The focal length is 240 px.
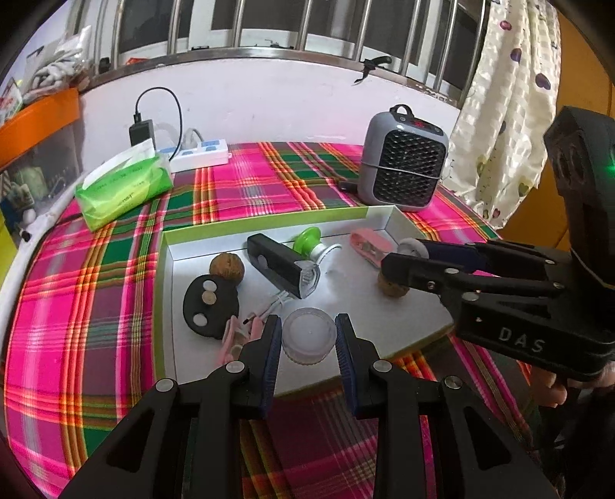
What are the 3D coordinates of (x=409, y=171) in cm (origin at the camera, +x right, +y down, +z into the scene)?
(12.9, -11.3, 26.3)

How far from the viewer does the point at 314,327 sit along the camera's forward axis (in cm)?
11.2

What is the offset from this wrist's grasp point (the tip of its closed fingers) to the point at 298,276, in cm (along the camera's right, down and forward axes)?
(-0.6, -2.5, 2.9)

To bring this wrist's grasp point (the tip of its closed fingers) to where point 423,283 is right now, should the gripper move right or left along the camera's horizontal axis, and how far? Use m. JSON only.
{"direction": "right", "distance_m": 0.063}

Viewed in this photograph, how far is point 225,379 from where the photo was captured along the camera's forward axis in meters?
0.07

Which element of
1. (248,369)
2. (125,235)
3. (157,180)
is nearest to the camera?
(248,369)

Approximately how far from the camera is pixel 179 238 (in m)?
0.18

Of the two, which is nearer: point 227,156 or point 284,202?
point 284,202

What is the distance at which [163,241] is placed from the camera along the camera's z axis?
169 mm

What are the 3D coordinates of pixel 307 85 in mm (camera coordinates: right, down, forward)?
(1, -385, 415)

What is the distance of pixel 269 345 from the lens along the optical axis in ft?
0.30

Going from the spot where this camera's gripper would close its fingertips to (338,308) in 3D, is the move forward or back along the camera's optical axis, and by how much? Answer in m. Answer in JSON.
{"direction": "forward", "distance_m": 0.056}

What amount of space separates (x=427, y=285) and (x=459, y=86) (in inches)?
35.45

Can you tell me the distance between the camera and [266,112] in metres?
0.44

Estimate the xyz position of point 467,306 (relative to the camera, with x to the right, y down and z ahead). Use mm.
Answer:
(61, 17, 75)

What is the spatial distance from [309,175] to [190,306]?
0.29 metres

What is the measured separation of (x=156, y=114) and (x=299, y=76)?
12.45 inches

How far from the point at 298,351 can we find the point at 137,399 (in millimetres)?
121

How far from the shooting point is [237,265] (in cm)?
17.9

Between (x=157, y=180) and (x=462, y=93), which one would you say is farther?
(x=462, y=93)

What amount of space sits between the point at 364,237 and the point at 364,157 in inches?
4.70

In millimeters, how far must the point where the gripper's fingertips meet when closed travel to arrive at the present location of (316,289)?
68

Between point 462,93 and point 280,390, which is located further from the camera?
point 462,93

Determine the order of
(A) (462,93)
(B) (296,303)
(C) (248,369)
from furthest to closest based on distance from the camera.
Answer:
(A) (462,93), (B) (296,303), (C) (248,369)

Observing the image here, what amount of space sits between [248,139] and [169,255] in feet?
1.29

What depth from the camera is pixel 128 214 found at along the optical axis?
23.5 cm

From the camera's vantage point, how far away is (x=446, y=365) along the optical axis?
0.516 feet
